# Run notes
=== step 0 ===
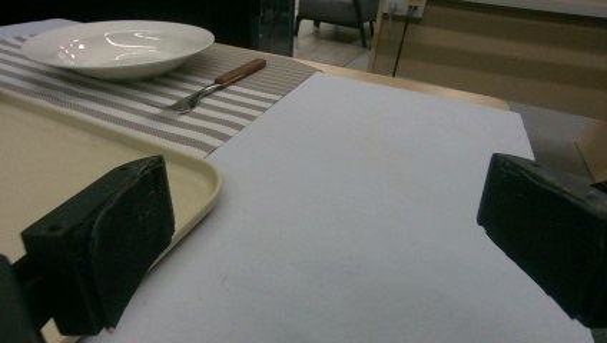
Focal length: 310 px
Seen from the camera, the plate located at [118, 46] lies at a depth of 1.4 ft.
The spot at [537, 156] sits 5.5 ft from the camera.
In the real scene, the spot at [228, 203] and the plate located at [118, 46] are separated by 1.2 ft, point to point.
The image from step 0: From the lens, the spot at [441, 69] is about 4.6 ft away.
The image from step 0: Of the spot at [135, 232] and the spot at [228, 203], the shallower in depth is the spot at [135, 232].
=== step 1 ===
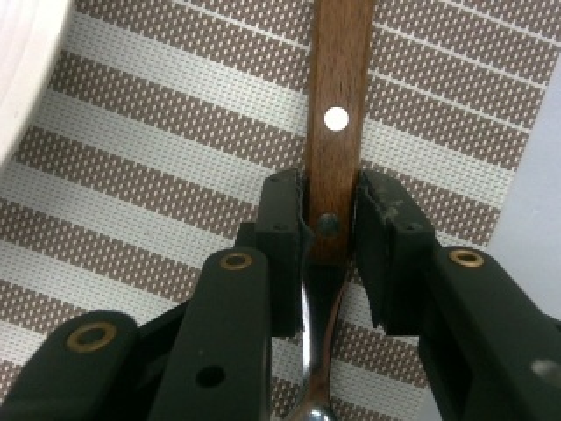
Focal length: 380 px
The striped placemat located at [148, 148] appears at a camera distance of 0.4 ft.
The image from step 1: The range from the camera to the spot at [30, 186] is 0.4 ft.
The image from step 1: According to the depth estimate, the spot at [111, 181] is 0.4 ft from the camera.
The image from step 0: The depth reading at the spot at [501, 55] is 4.2 ft.
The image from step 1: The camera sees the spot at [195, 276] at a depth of 0.4 ft.
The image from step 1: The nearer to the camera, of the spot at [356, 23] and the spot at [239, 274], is the spot at [239, 274].
